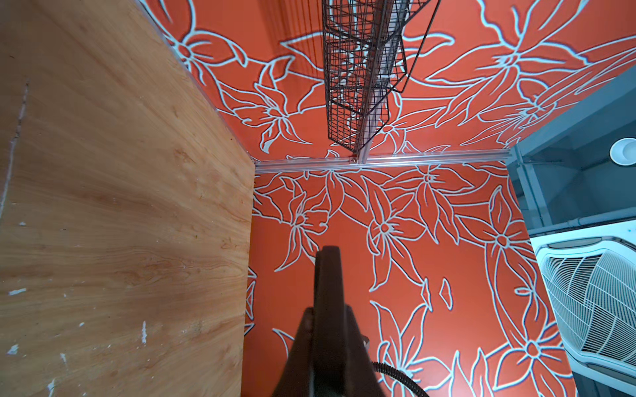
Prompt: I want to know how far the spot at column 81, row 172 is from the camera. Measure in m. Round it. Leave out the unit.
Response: 0.24

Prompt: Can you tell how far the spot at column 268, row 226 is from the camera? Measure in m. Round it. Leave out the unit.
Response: 0.81

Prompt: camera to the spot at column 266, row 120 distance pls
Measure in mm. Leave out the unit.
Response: 625

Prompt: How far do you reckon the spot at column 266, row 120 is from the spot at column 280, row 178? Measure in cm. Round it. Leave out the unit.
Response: 27

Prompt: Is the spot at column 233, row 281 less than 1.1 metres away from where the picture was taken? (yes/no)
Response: yes

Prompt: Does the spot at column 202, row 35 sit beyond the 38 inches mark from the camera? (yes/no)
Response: no

